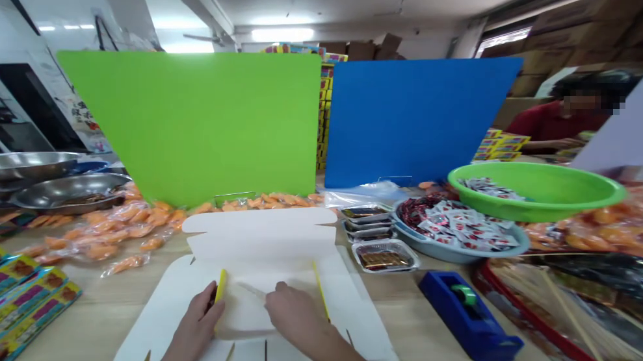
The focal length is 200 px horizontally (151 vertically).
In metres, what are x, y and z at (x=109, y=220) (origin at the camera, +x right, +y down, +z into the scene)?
(-0.629, 0.160, 0.505)

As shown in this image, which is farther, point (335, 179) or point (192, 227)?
point (335, 179)

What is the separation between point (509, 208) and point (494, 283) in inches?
9.98

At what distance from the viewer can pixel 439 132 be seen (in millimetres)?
880

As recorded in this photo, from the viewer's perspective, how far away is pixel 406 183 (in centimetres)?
100.9

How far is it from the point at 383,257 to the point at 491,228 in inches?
12.01

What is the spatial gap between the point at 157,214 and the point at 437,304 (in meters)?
0.79

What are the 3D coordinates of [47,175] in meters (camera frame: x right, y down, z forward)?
(-1.181, -0.030, 0.700)

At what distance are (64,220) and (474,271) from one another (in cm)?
127.9

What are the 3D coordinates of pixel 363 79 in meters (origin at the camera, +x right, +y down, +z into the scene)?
(0.125, -0.421, 0.691)

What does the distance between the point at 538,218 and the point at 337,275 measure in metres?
0.54

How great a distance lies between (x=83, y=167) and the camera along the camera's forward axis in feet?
2.84

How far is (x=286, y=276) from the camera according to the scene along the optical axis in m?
0.41

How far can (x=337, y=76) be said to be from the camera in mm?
675

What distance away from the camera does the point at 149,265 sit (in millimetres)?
441

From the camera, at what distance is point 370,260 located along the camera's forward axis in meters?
0.48

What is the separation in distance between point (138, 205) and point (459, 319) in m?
0.89

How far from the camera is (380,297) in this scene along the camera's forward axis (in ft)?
1.44

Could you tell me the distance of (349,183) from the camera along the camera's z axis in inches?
37.22
